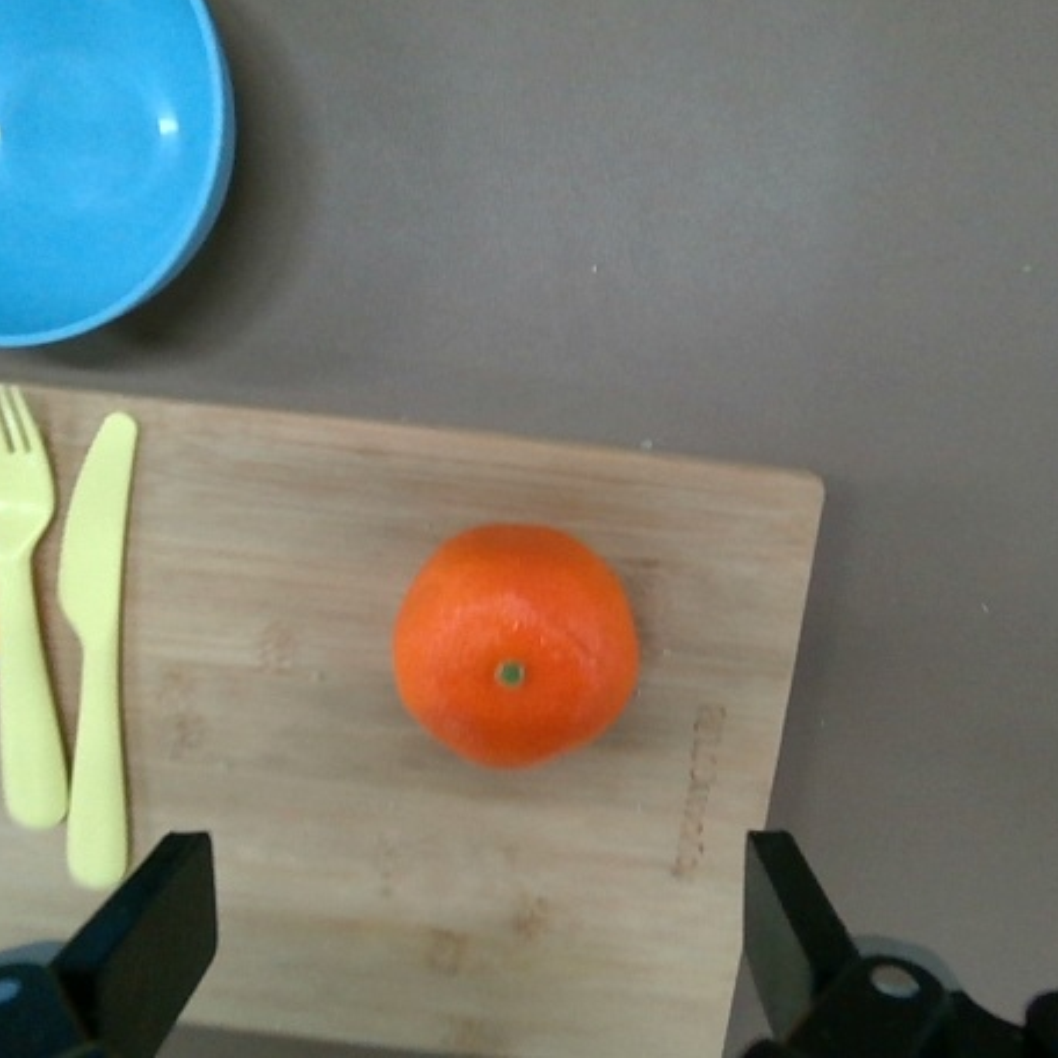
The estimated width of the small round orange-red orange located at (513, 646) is three inches.
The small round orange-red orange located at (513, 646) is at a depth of ten inches.
